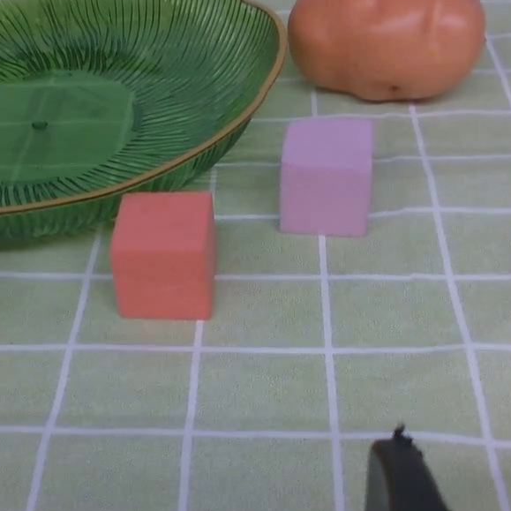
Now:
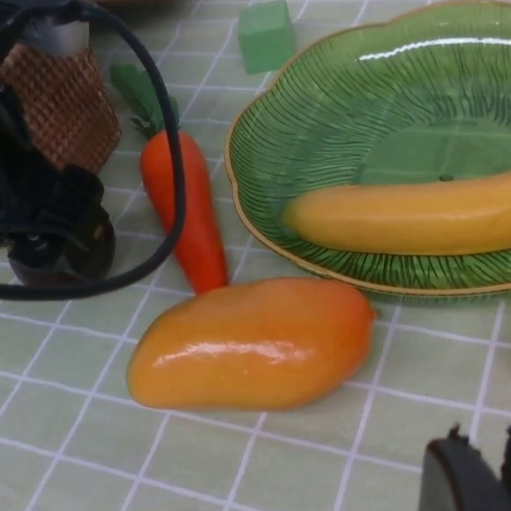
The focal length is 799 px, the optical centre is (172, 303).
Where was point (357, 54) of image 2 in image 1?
out of view
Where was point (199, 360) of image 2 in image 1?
out of view
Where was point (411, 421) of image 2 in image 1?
out of view
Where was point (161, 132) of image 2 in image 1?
out of view
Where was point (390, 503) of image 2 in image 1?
out of view
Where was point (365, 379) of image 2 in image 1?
out of view
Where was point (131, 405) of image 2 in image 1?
out of view
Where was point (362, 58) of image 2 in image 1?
out of view
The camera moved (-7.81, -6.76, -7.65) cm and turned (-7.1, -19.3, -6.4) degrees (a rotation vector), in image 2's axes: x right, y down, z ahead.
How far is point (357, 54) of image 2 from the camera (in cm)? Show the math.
Same point in image 1: out of view, so can't triangulate
Depth ≈ 52.2 cm
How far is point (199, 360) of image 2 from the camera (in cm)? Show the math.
Same point in image 1: out of view, so can't triangulate
Depth ≈ 37.0 cm
